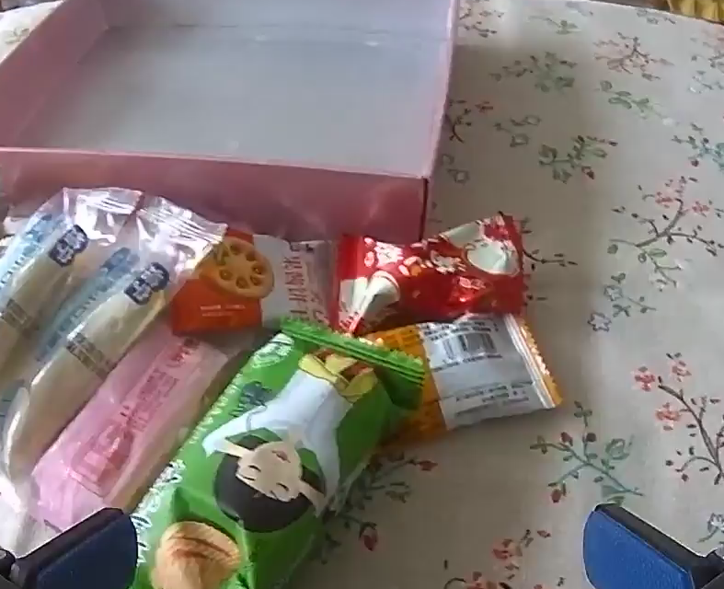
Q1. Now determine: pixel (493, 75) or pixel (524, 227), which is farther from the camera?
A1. I think pixel (493, 75).

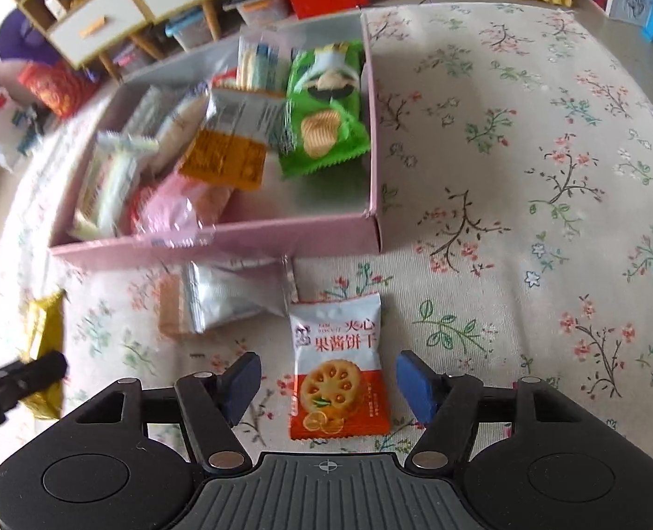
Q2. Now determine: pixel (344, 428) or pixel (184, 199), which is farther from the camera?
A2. I think pixel (184, 199).

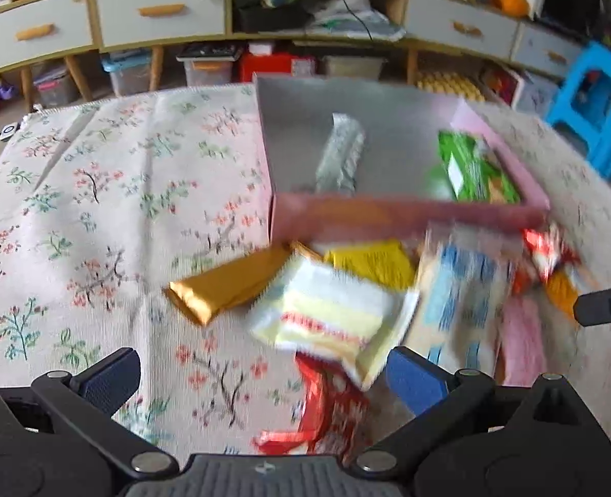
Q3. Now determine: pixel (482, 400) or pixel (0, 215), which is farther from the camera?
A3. I think pixel (0, 215).

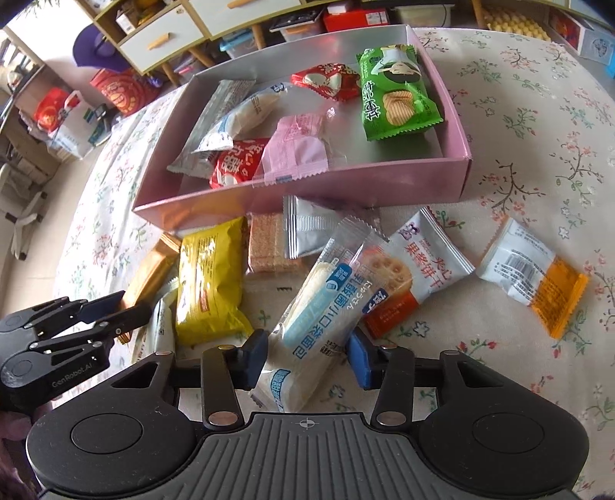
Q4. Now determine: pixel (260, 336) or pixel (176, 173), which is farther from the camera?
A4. I think pixel (176, 173).

